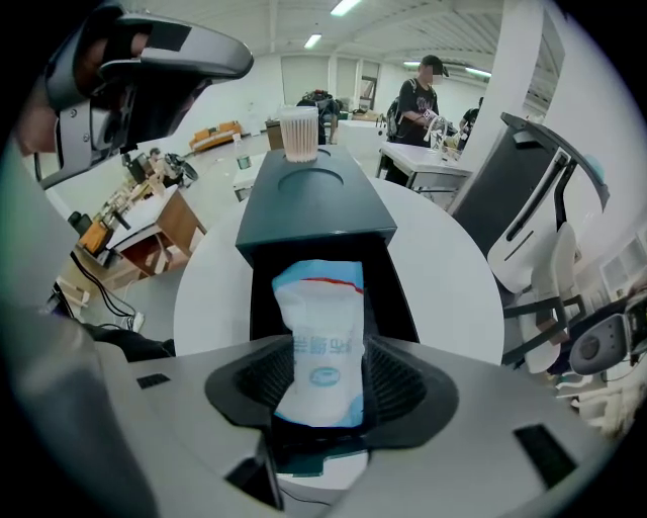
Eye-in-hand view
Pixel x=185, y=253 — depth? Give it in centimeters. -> Maybe 71 centimeters.
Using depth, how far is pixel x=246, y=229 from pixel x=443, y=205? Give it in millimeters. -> About 1940 millimeters, straight-line.
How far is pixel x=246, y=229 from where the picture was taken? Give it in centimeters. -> Roughly 14 centimeters from the viewpoint.
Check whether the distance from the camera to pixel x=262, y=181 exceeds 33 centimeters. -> No
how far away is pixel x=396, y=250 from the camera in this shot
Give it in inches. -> That's 9 inches.
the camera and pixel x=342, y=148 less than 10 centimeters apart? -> No
